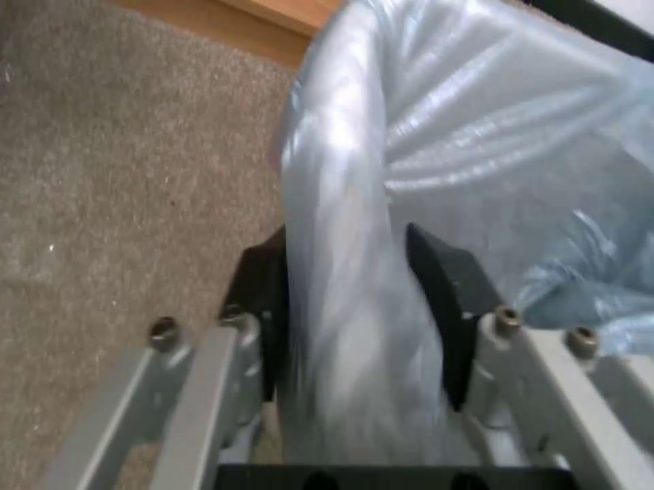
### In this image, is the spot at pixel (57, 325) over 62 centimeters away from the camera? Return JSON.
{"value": false}

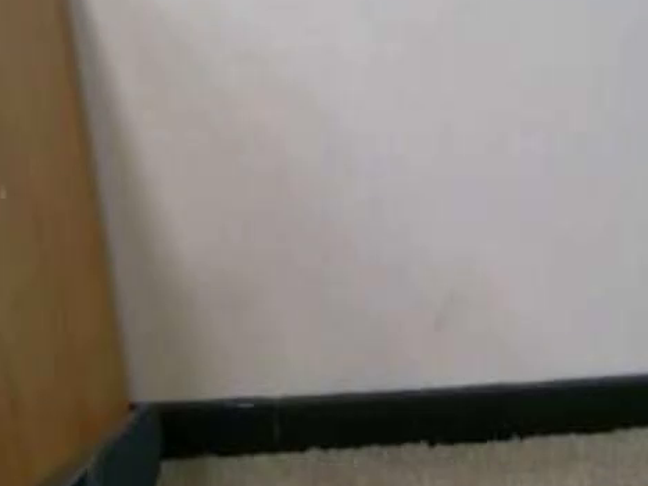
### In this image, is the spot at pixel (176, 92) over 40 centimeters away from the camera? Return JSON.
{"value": true}

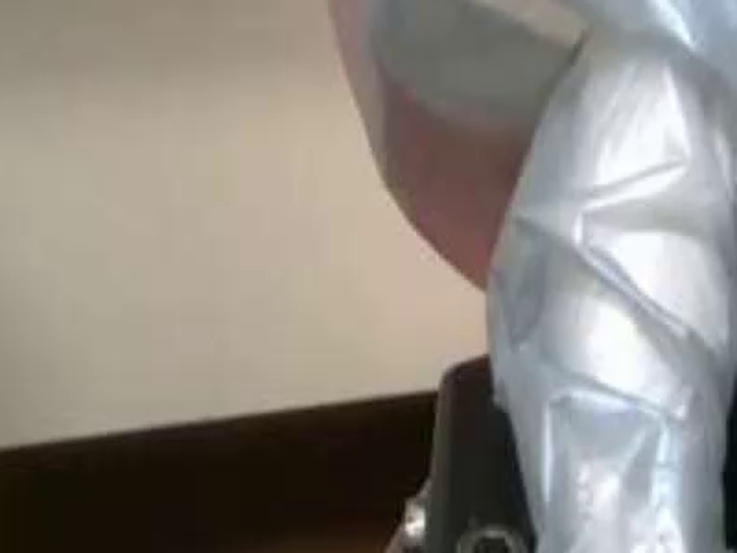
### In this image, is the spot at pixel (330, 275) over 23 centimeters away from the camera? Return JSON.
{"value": true}

